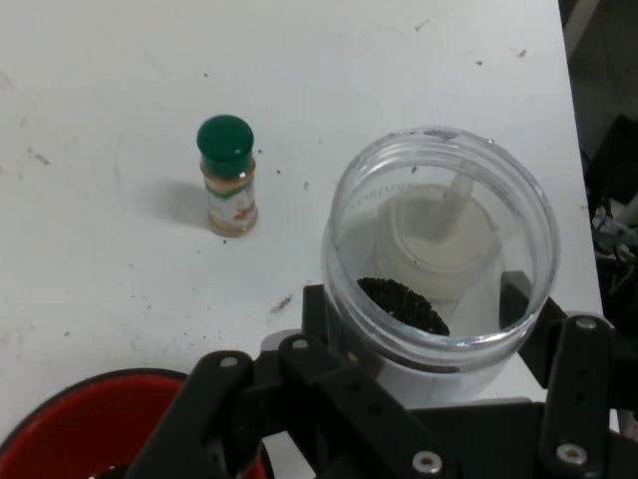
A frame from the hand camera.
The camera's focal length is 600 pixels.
Which object, the green cap located at 224,141 or the point at 545,114, has more distance to the camera? Format: JSON
Answer: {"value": "point at 545,114"}
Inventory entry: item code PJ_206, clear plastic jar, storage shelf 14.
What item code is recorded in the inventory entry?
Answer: The recorded item code is PJ_206.
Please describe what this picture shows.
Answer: A black robotic gripper holds a clear container with some dark material inside above a white surface, on which a small green-capped bottle stands near a red, dark-rimmed container.
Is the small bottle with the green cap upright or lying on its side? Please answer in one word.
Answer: Upright
Need depth of the point at 49,32 from the camera. Measure in centimeters. Format: JSON
Answer: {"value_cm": 55.5}
